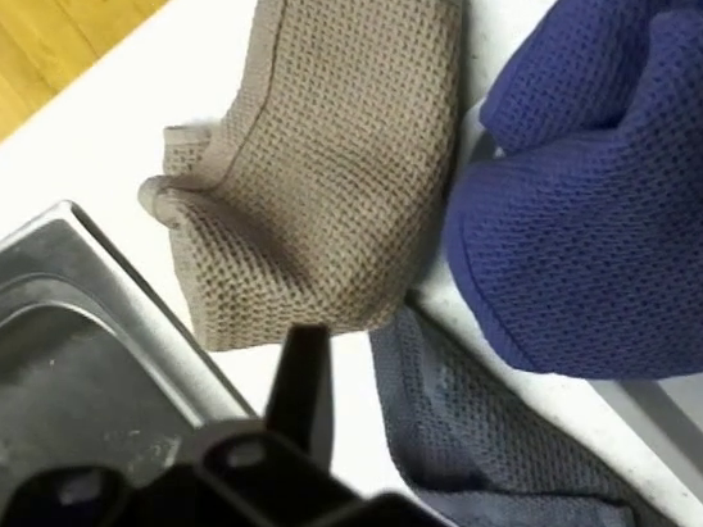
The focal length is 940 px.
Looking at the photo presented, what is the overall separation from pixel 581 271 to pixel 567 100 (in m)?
0.07

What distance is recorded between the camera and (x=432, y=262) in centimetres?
46.4

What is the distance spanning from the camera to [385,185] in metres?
0.40

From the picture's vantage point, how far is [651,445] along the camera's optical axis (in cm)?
45.4

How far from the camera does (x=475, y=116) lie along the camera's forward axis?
0.41 m

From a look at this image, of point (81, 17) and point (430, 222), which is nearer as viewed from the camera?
point (430, 222)

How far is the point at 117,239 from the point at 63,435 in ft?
1.16

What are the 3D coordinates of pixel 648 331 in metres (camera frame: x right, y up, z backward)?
(0.127, -0.029, -0.393)

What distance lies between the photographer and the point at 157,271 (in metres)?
0.53

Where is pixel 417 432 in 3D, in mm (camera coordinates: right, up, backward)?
(37, -93, -514)

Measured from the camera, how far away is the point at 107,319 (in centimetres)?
56.1

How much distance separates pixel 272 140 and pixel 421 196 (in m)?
0.08

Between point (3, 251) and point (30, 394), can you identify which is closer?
point (3, 251)

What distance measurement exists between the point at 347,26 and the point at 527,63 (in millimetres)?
85

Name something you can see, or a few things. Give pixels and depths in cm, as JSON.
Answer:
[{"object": "brown cloth", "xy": [349, 122], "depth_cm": 42.3}, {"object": "dark grey cloth", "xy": [490, 428], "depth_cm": 47.0}]

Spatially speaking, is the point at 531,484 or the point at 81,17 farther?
the point at 81,17

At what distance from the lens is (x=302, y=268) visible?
0.41 metres

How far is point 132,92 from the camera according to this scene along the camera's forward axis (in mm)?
480
